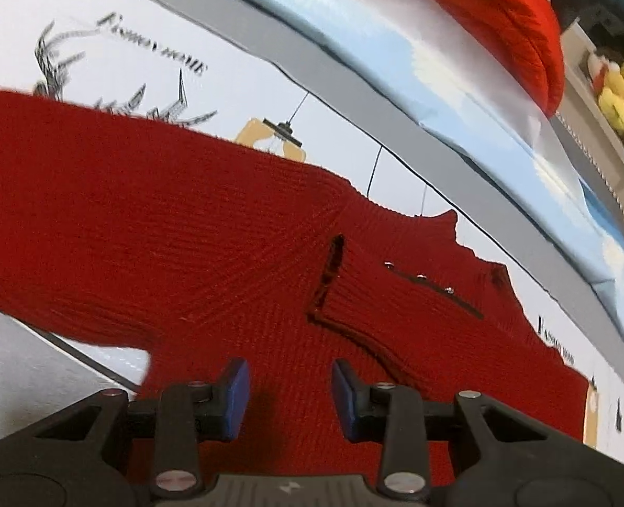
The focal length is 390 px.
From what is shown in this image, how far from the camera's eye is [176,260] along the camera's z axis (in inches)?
9.15

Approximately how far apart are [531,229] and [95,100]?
0.594 metres

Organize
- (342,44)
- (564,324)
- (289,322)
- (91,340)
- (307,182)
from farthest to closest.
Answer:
(564,324) > (342,44) > (307,182) > (289,322) > (91,340)

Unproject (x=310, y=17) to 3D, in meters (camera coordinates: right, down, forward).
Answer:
(0.002, -0.299, 0.431)

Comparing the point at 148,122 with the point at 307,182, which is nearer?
the point at 148,122

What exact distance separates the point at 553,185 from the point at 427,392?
1.844 ft

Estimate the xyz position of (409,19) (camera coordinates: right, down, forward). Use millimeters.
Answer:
(156, -371, 527)

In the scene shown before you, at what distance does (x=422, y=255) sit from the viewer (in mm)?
348

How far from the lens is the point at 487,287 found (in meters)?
0.381

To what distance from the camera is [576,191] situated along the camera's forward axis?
0.685 m

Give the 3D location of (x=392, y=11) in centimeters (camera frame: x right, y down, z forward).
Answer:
(12.9, -37.8, 51.9)

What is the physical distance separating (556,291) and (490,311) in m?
0.254

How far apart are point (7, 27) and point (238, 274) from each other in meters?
0.323

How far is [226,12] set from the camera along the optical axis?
15.06 inches

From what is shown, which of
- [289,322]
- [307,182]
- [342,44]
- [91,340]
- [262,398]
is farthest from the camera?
[342,44]

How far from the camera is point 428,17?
520mm

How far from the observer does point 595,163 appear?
42.03 inches

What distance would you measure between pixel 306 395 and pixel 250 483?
183mm

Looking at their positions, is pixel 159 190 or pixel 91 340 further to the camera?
pixel 159 190

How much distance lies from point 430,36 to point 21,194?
1.963 ft

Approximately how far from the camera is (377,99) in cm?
46.0

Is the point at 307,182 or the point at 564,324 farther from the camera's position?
the point at 564,324

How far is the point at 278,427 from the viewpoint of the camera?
8.57 inches
